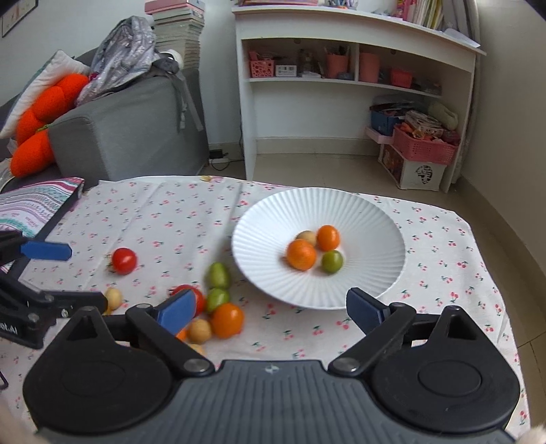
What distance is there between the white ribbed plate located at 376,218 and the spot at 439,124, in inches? Roughly 37.1 in in a straight line.
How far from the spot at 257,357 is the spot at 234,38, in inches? 50.3 in or so.
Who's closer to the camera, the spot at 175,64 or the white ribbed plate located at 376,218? The white ribbed plate located at 376,218, I think.
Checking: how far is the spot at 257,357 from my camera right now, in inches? 9.0 in from the camera.
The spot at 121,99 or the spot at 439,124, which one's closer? The spot at 121,99 is closer to the camera.
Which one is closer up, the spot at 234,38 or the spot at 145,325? Should be the spot at 145,325.
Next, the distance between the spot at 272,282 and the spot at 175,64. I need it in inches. Estimated: 32.3 in.
